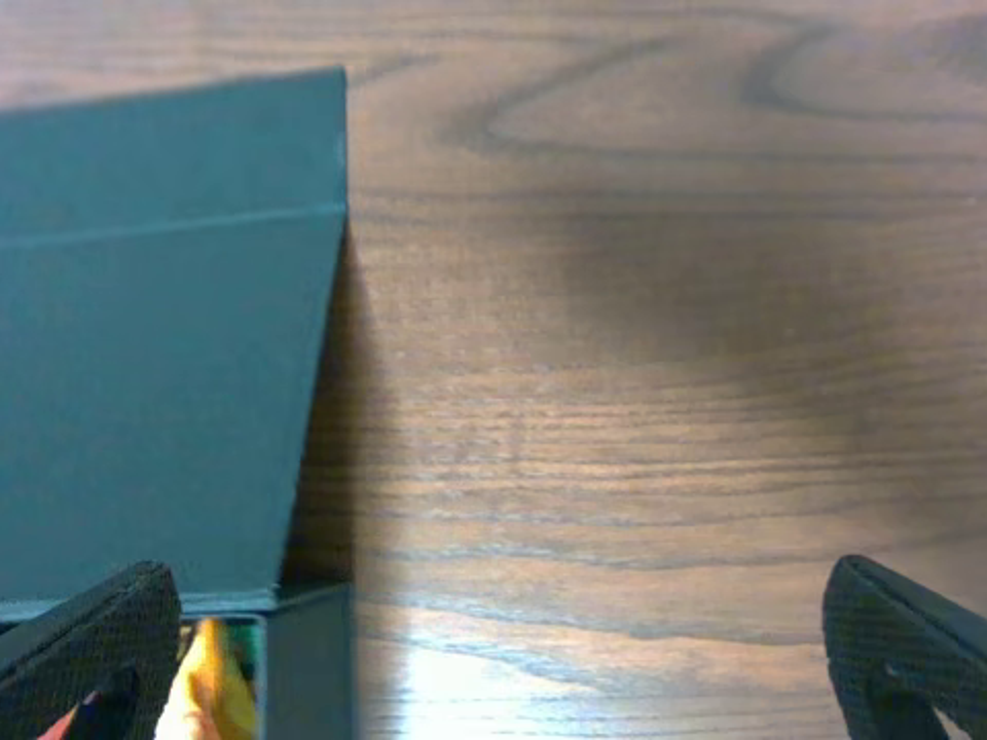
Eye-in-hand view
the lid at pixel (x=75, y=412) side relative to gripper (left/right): Left.
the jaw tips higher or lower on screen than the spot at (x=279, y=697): Higher.
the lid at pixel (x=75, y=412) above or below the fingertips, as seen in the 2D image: Above.
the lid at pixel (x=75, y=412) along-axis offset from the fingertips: 14 centimetres.
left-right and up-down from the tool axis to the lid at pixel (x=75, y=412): Left by 15 centimetres and down by 5 centimetres.
